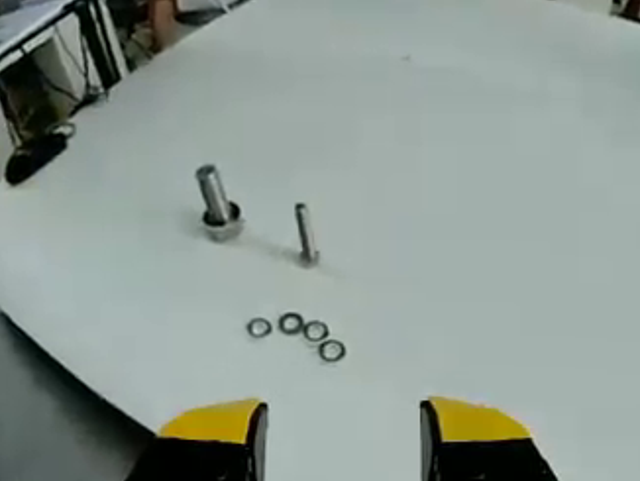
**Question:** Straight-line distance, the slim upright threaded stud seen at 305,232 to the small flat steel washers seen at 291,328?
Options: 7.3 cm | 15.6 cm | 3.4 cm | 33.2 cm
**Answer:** 7.3 cm

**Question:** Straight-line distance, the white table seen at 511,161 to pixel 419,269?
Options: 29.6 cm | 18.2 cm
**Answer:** 18.2 cm

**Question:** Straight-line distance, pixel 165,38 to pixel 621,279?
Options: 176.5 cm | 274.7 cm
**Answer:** 274.7 cm

